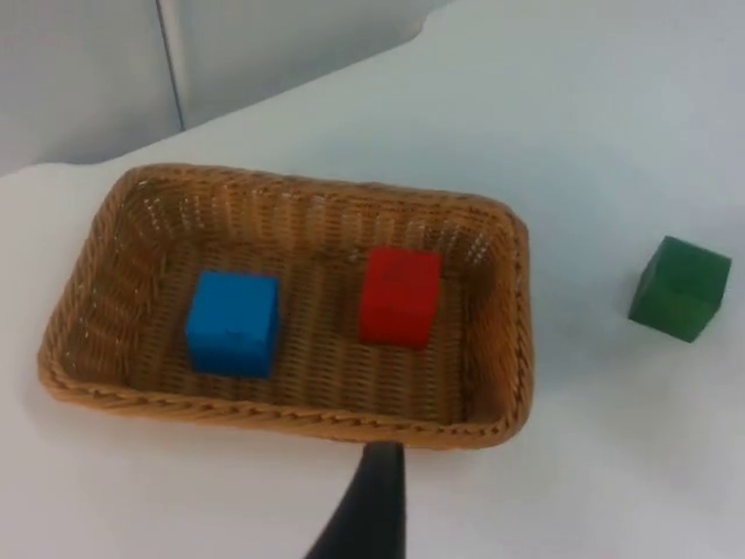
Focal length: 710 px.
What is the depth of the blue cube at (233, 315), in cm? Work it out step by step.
Physical size ≈ 6.7 cm
Opposite edges: (226, 374), (238, 274)
Size in pixels = √((238 − 226)² + (374 − 274)²) = 101 px
Depth = focal length × physical size ÷ size in pixels = 710 × 6.7 ÷ 101 = 47.1 cm
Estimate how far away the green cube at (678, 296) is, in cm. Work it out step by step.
Physical size ≈ 6.6 cm
Opposite edges: (665, 332), (697, 247)
Size in pixels = √((697 − 665)² + (332 − 247)²) = 91 px
Depth = focal length × physical size ÷ size in pixels = 710 × 6.6 ÷ 91 = 51.5 cm
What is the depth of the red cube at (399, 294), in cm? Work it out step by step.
Physical size ≈ 6.5 cm
Opposite edges: (394, 343), (405, 250)
Size in pixels = √((405 − 394)² + (343 − 250)²) = 94 px
Depth = focal length × physical size ÷ size in pixels = 710 × 6.5 ÷ 94 = 49.1 cm
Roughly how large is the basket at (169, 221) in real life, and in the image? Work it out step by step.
Physical size ≈ 29.2 cm
Opposite edges: (69, 280), (529, 330)
Size in pixels = √((529 − 69)² + (330 − 280)²) = 463 px
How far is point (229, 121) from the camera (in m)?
0.642
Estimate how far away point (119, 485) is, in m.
0.443
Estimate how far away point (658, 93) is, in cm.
70.5
